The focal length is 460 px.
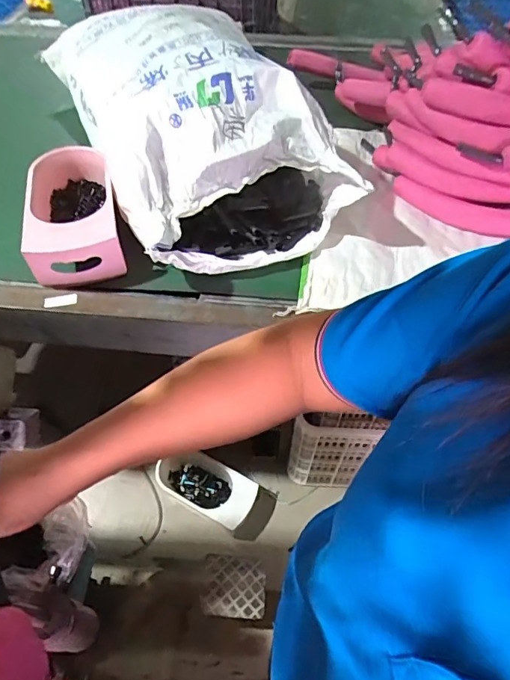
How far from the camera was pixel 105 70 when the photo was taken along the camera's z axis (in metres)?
0.93

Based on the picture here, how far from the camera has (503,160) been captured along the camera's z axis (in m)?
0.80

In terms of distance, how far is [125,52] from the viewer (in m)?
0.93

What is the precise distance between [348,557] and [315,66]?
5.002ft

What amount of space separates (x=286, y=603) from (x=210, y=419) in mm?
175

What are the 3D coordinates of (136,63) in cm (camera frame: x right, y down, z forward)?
(-22.1, -51.5, 86.5)

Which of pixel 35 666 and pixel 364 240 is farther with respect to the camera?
pixel 364 240

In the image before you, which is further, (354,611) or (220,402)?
(220,402)

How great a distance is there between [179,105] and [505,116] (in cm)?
57.5

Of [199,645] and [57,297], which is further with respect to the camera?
[199,645]

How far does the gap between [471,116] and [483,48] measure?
0.361 ft

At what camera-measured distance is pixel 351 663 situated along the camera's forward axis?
0.788 feet

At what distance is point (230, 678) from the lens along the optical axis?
1.13m

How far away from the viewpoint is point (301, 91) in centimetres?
84.3

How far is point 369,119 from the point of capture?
1.25 m

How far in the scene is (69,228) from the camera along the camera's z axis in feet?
2.48

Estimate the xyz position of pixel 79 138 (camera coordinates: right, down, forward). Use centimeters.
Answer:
(-43.2, -49.6, 114.0)

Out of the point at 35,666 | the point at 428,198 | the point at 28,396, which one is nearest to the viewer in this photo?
the point at 35,666

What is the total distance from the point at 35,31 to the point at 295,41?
3.510ft

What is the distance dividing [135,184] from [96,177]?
0.864ft

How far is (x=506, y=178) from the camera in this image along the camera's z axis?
835mm

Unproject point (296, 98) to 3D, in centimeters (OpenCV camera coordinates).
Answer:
(7.3, -42.8, 82.3)

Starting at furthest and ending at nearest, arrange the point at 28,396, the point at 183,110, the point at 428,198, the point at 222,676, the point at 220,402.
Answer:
1. the point at 28,396
2. the point at 222,676
3. the point at 428,198
4. the point at 183,110
5. the point at 220,402
